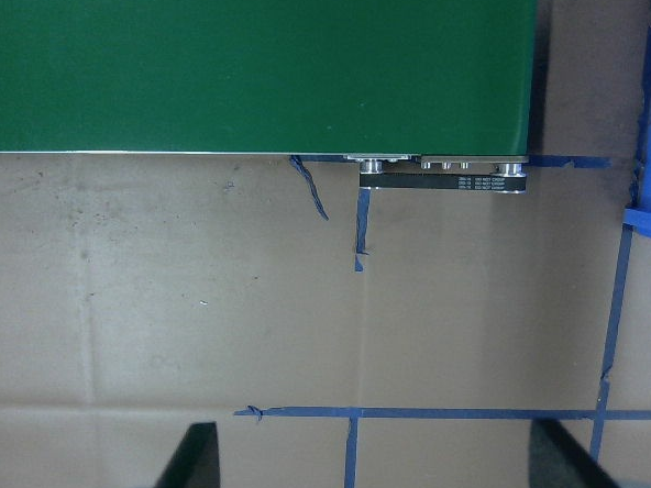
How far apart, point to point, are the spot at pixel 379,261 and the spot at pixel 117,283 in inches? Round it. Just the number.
9

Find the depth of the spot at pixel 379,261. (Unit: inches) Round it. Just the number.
18

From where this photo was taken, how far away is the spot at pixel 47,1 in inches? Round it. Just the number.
14

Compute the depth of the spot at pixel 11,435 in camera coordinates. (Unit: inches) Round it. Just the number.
19

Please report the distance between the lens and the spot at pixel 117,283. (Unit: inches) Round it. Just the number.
18

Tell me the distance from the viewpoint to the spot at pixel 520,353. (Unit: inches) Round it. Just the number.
19

